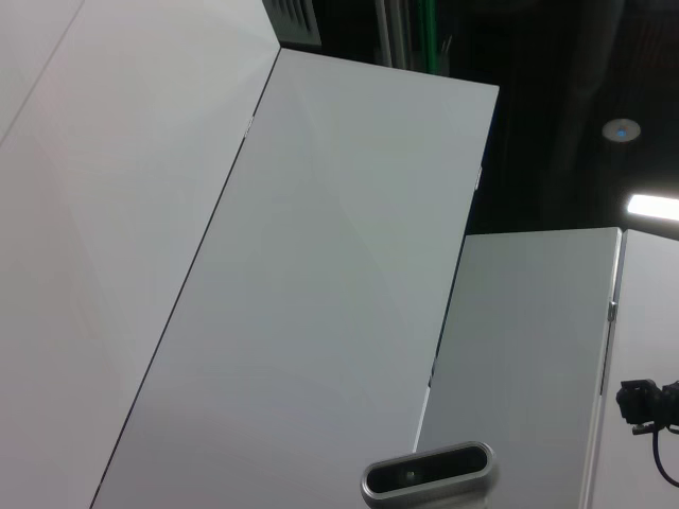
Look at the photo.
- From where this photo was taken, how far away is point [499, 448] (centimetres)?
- Roughly 147.0 cm.
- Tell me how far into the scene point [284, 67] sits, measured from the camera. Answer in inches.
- It's roughly 44.1 in from the lens.
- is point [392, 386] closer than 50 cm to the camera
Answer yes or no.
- no
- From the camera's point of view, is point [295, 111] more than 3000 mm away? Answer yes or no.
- no
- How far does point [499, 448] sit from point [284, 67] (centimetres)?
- Best guess: 95.4 cm.
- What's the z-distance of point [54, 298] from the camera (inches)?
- I'd say 26.9 in.
